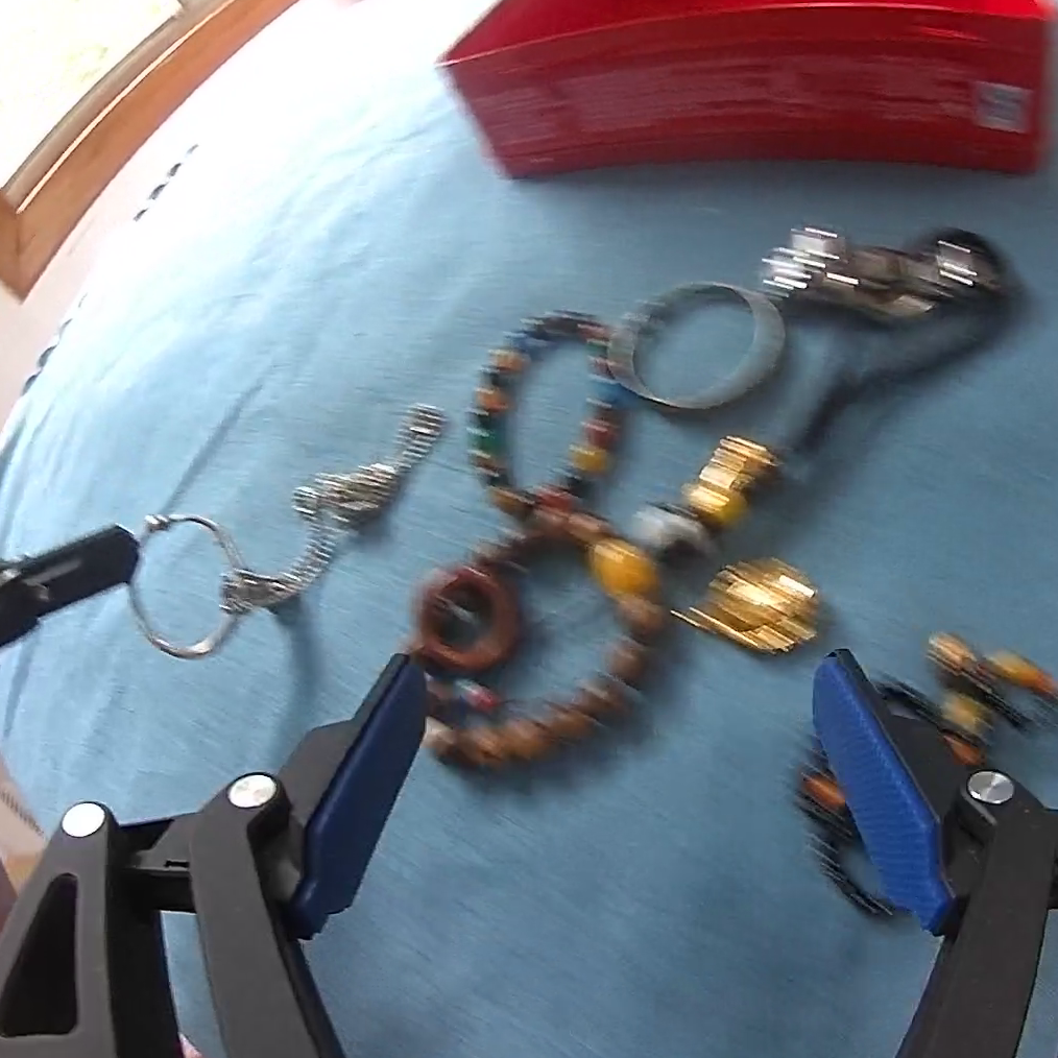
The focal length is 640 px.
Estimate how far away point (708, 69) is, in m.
0.199
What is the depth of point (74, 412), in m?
0.376
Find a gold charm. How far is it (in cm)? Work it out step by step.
Pixel: (756, 605)
Endpoints: (711, 582), (817, 629)
Apparent size = √((817 - 711)² + (629 - 582)²) = 116 px
Physical size ≈ 3.1 cm
Distance = focal length · physical size / apparent size = 640 · 3.1 / 116 = 17.1 cm
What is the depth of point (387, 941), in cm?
14.9
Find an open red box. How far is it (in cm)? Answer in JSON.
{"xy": [756, 52], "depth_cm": 18.8}
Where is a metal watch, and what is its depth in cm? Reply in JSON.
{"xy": [882, 271], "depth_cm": 18.1}
